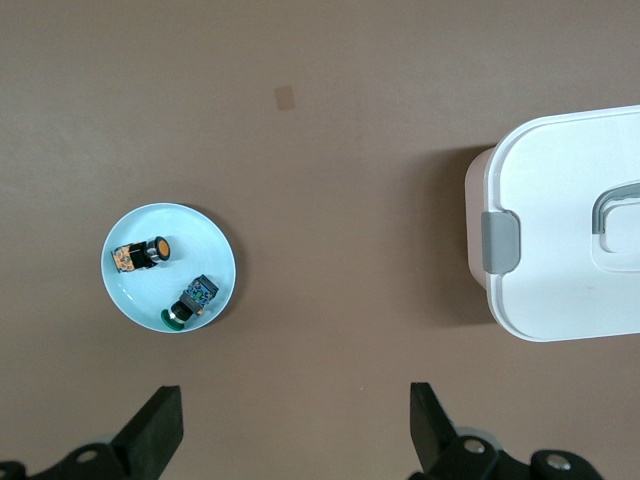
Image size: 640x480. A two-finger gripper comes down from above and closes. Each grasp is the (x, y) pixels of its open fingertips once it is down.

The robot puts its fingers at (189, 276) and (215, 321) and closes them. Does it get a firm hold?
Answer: Yes

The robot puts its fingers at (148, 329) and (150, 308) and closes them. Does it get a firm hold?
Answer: Yes

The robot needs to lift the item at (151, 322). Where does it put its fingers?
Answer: [[181, 281], [213, 326]]

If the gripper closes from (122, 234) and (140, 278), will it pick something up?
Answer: Yes

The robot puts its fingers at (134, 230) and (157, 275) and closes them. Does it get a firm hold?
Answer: Yes

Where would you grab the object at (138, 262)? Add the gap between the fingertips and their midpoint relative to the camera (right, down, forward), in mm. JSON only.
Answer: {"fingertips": [[139, 234], [153, 272]], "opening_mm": 57, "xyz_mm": [-247, 13, 538]}

